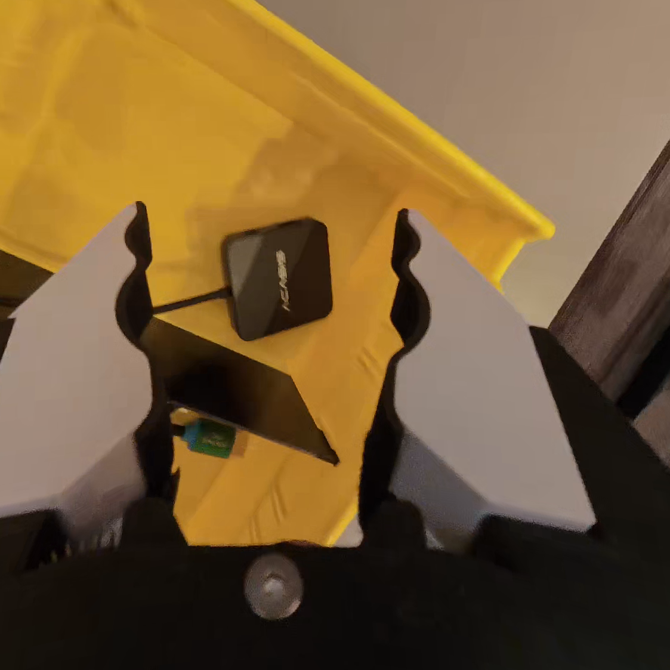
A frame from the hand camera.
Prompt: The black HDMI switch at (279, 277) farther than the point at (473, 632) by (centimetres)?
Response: I'd say 20.6 cm.

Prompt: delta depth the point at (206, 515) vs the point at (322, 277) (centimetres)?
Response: Depth difference is 4.7 cm.

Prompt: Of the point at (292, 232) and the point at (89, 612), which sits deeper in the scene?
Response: It would be the point at (292, 232).

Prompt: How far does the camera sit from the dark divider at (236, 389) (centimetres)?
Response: Around 24.5 cm.

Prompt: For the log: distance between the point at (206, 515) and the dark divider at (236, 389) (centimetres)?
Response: Approximately 12.0 cm.

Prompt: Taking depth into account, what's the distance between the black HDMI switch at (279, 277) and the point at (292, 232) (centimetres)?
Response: They're about 2.6 cm apart.

